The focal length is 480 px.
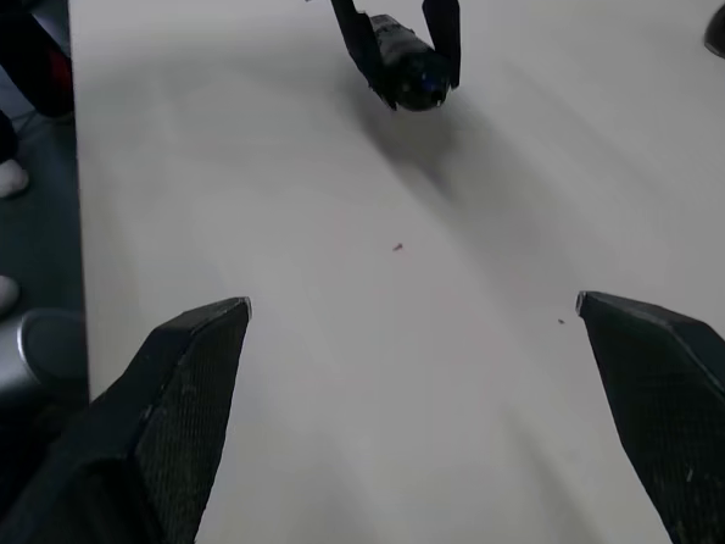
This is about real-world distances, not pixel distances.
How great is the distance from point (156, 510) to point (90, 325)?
22.0 centimetres

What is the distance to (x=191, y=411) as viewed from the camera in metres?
0.07

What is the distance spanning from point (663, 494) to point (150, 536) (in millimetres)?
76

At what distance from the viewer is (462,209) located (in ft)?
0.93

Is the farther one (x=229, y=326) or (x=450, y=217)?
(x=450, y=217)

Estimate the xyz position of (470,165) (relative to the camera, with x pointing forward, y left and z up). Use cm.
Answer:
(30.4, -6.9, 6.8)

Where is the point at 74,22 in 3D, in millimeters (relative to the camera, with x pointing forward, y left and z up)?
(409, 249, 216)

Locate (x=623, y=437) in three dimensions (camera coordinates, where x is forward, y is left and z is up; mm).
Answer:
(87, -48, -30)

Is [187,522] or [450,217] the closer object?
[187,522]

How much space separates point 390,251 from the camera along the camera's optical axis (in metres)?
0.26

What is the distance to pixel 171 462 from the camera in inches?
2.56

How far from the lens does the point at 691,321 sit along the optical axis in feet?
0.25

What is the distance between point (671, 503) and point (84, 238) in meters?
0.30

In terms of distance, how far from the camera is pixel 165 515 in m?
0.06

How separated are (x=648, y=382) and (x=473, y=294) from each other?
0.17 metres

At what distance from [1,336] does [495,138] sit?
15.76 inches

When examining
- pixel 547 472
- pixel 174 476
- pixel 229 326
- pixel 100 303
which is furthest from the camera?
pixel 100 303

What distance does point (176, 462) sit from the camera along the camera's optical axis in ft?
0.22

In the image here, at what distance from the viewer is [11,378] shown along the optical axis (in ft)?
1.16

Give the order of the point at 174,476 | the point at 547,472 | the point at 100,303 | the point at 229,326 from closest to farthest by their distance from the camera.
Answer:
the point at 174,476, the point at 229,326, the point at 547,472, the point at 100,303

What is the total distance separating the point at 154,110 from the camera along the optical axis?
1.113ft

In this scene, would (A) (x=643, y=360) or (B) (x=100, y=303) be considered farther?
(B) (x=100, y=303)
